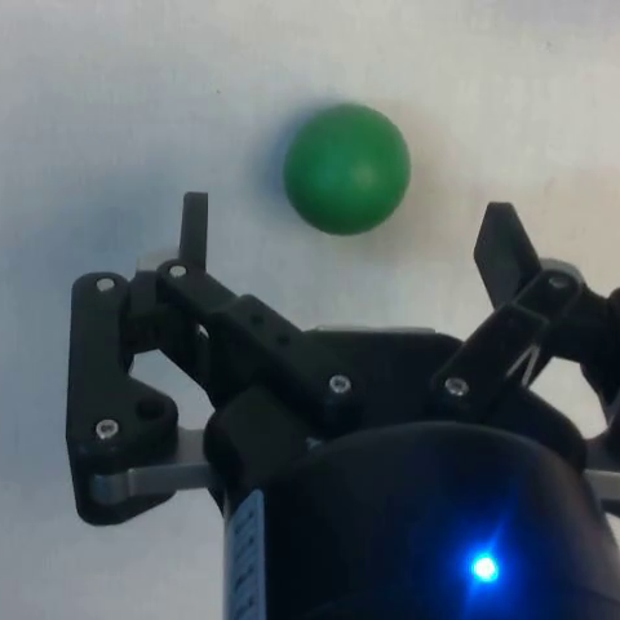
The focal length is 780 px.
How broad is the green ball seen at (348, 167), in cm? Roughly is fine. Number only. 4
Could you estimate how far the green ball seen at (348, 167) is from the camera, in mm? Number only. 255
